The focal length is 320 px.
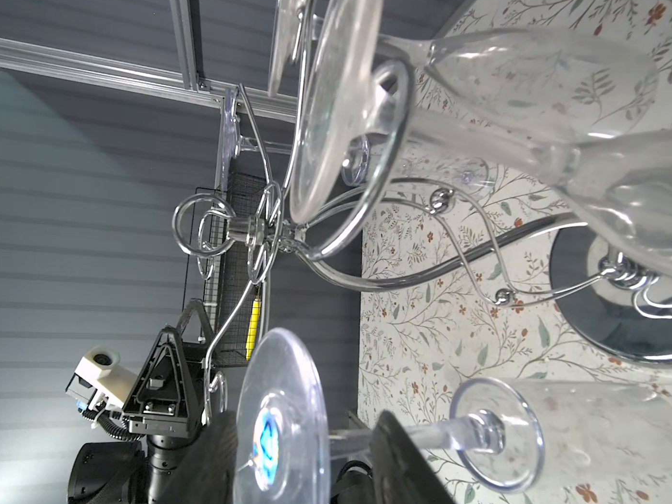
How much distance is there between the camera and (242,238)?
178 mm

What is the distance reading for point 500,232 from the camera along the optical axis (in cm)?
44.2

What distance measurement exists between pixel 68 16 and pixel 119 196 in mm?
340

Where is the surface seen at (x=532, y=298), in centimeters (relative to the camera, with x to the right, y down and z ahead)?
(22.2, 5.0, 39.6)

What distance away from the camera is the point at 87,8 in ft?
1.839

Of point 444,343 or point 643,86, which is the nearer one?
point 643,86

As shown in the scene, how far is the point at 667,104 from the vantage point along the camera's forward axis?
0.293 metres

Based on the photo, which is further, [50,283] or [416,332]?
[50,283]

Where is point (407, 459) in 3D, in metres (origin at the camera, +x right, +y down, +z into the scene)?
(0.015, 0.043, 0.074)

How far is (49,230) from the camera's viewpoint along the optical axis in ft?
2.153

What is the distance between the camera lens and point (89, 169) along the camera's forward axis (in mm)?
693

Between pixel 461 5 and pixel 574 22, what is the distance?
0.245 metres

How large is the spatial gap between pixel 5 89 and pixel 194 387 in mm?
821

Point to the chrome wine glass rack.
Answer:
(639, 324)

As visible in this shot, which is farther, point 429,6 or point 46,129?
point 46,129

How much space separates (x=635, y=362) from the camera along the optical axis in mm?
293

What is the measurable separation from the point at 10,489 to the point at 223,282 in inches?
22.19

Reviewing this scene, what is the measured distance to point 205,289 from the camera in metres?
0.735
